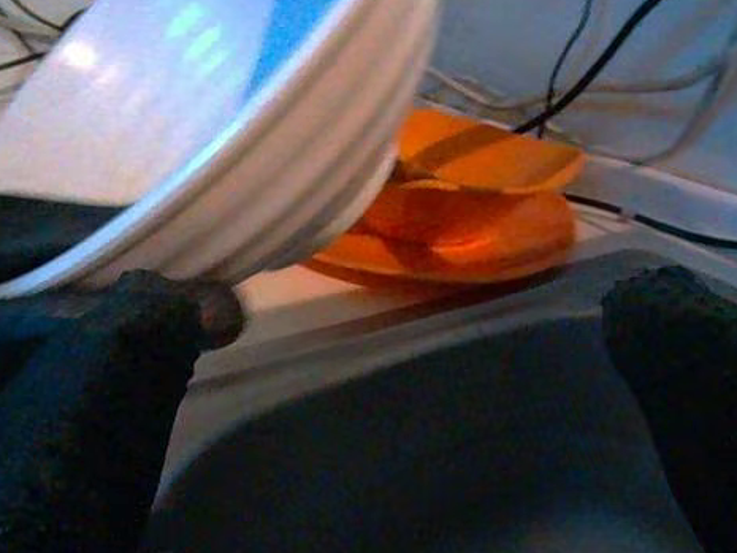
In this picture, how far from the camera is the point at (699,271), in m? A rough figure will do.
0.40 m

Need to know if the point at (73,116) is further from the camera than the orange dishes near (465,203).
no

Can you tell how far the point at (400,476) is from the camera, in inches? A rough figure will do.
13 in

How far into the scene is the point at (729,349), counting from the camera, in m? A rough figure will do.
0.08 m

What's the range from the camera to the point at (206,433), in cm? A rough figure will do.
26 cm

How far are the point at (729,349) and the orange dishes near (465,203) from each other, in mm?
296 mm

